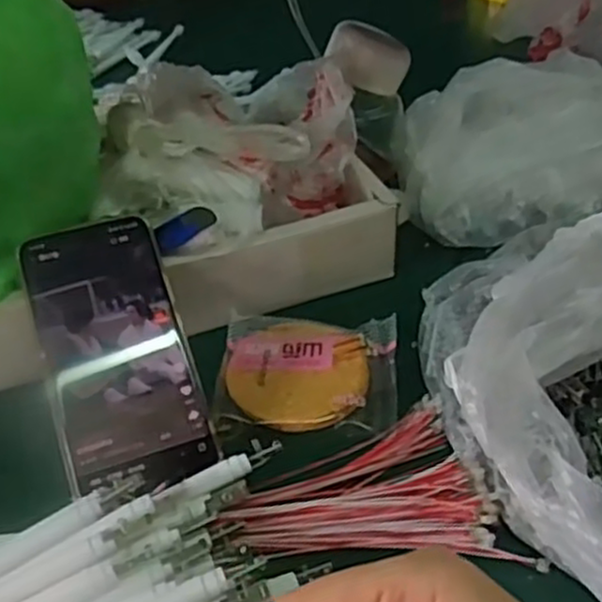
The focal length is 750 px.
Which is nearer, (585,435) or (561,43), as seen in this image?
(585,435)

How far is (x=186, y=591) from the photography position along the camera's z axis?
12.85 inches

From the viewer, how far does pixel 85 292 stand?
427mm

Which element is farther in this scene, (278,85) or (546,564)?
(278,85)

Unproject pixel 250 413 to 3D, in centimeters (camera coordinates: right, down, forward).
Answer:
(-2.9, 6.5, 43.4)

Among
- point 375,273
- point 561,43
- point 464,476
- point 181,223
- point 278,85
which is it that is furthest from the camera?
point 561,43

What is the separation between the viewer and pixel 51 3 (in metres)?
0.362

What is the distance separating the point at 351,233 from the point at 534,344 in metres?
0.179

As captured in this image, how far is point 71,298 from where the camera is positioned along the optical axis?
425mm

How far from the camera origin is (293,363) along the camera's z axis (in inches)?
18.09

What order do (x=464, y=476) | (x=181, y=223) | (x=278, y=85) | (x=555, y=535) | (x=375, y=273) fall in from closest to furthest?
1. (x=555, y=535)
2. (x=464, y=476)
3. (x=181, y=223)
4. (x=375, y=273)
5. (x=278, y=85)

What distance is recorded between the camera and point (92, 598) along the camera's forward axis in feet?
1.080

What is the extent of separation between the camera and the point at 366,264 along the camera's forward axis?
20.78 inches

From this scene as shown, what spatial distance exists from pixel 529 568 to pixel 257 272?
0.784ft

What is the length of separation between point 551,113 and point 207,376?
1.169 feet

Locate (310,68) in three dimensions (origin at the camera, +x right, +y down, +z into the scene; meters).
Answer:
(0.008, -0.179, 0.571)

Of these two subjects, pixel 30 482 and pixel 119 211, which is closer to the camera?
pixel 30 482

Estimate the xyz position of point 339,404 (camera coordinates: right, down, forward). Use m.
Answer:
(0.022, 0.060, 0.432)

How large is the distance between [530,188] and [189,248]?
0.264 m

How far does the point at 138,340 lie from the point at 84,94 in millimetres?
141

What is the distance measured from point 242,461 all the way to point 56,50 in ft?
0.746

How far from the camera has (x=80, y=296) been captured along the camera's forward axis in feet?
1.398

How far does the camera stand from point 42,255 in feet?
1.416
